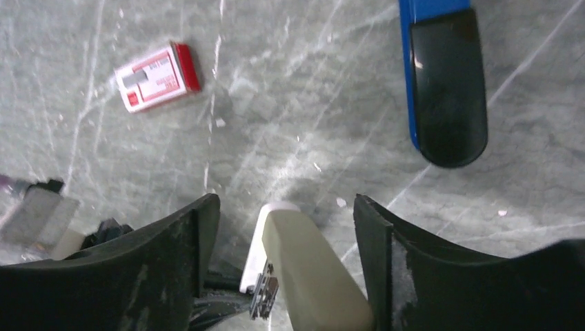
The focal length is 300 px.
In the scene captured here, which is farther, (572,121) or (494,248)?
(494,248)

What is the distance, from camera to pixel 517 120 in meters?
0.162

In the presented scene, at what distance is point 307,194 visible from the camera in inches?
8.78

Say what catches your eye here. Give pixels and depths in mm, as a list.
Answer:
- small red-and-white box [157,76]: 230 mm

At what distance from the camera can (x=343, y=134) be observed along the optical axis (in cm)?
20.1

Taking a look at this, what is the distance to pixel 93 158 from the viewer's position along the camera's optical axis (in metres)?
0.311

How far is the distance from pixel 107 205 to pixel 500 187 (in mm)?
359

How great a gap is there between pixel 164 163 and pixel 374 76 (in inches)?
7.80

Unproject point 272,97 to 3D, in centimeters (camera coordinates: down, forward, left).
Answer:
(-4.8, 21.5, 1.9)

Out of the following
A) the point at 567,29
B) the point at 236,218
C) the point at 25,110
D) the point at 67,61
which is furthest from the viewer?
the point at 25,110

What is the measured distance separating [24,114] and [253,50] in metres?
0.310

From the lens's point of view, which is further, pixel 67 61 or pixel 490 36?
pixel 67 61

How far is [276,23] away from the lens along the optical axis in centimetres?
20.0

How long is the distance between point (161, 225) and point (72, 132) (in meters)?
0.289

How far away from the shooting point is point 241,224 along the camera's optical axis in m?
0.255

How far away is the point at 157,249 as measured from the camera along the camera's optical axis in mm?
89

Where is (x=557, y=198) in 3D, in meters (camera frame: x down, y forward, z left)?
(0.019, 0.164, -0.144)

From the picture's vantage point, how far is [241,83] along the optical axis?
0.727ft
